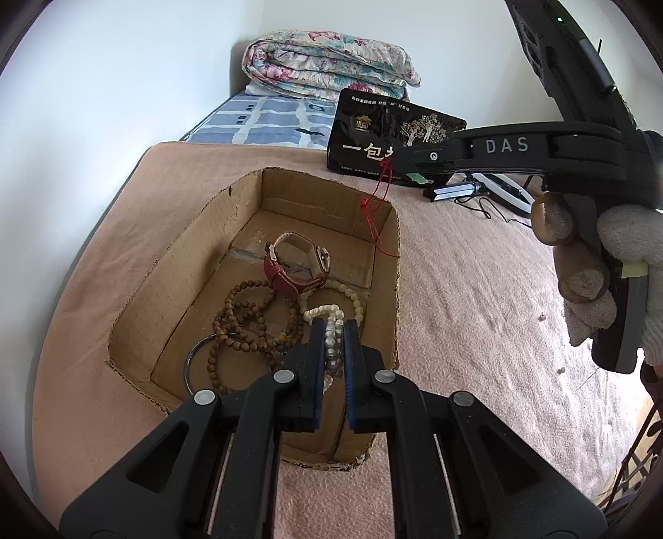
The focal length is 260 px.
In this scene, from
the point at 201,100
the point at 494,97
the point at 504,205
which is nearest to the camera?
the point at 504,205

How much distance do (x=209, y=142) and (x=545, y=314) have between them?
0.713m

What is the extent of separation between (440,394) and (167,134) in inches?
25.54

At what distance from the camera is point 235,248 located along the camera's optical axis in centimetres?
25.7

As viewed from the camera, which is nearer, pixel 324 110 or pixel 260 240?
pixel 260 240

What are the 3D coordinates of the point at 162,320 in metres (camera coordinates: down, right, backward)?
(0.047, -0.134, -0.166)

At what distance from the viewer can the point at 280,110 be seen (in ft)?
2.356

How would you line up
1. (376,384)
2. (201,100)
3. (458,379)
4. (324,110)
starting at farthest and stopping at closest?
(324,110) > (201,100) > (458,379) > (376,384)

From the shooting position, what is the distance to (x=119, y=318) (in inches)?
4.75

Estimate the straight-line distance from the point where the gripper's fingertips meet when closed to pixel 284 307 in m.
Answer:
0.103

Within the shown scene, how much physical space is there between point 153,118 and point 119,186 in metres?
0.165

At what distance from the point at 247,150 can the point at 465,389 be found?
0.484m

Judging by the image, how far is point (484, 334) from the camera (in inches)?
9.76

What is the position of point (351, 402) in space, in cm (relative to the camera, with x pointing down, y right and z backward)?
(4.5, 0.6, -7.2)

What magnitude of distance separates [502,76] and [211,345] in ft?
6.920

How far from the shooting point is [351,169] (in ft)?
1.392

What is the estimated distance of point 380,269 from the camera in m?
0.251

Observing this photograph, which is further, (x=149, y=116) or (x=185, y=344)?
(x=149, y=116)

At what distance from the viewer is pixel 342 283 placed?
0.256 metres

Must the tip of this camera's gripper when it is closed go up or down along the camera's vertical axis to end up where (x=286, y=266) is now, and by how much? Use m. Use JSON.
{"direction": "up", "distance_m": 0.029}

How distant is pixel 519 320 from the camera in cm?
27.1

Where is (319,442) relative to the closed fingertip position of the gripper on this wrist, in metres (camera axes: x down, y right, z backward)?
(0.095, -0.009, -0.020)

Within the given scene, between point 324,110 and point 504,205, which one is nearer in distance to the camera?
point 504,205

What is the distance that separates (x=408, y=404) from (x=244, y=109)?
89.8cm

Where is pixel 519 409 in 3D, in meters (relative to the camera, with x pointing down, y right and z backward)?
(0.158, 0.200, -0.183)

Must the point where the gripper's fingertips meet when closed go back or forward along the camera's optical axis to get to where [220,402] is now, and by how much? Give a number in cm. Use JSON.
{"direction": "back", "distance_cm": 6.4}

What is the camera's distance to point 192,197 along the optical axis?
0.314m
